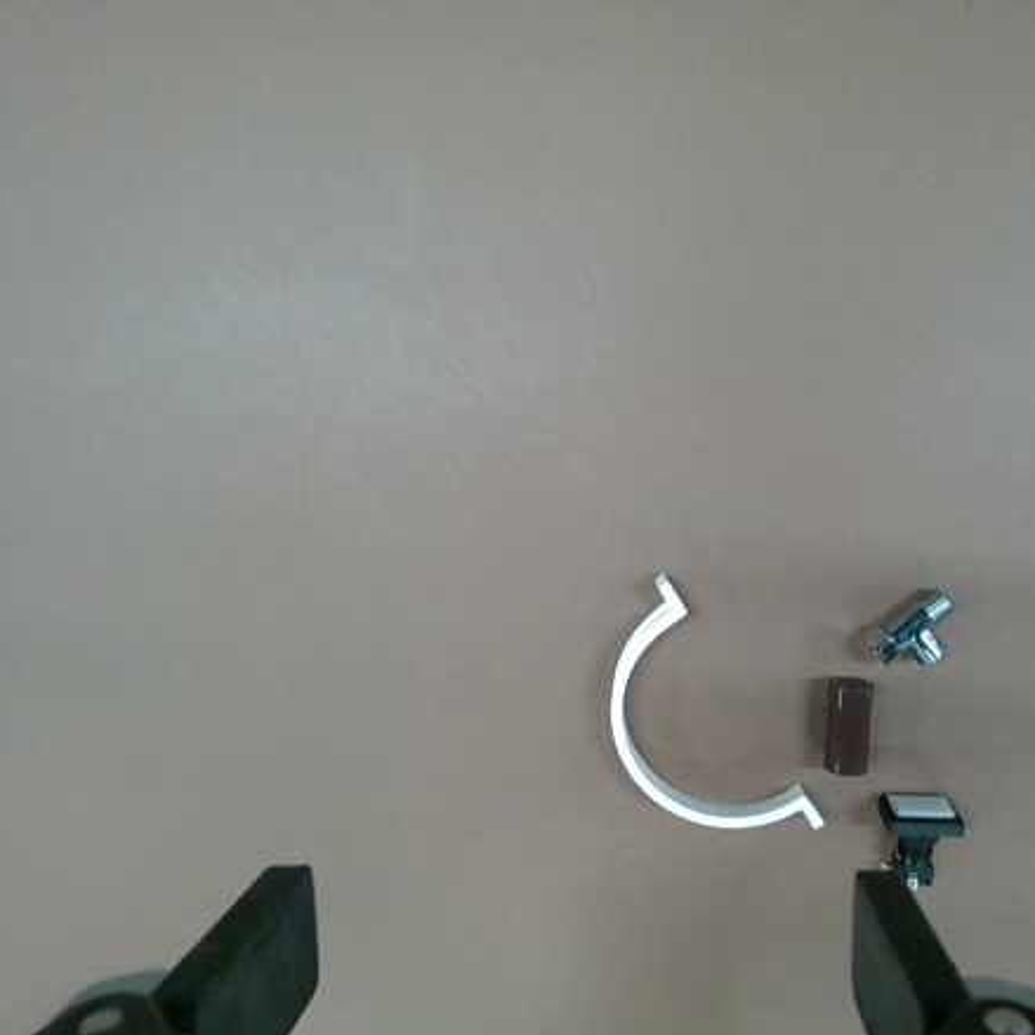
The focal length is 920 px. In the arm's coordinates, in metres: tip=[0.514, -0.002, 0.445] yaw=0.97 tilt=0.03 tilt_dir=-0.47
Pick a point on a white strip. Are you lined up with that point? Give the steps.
White strip: at (668, 614)
Going straight down, the gripper lands at: (624, 592)
Error right in the image ≈ 0.029 m
Error up in the image ≈ -0.012 m
Image right, in the arm's axes = (cos(yaw), sin(yaw)) = (cos(0.97), sin(0.97)) = (0.565, 0.825)
Image up, in the arm's axes = (-sin(yaw), cos(yaw)) = (-0.825, 0.565)
Move = error right * image right + error up * image up = 0.029 * (0.565, 0.825) + (-0.012) * (-0.825, 0.565) = (0.026, 0.017) m
Goal = tip + move = (0.514, -0.002) + (0.026, 0.017) = (0.540, 0.015) m
Distance to move = sqrt(0.026^2 + 0.017^2) = 0.031 m
Lined up (within 0.02 m)? 0.031 >= 0.02, so no
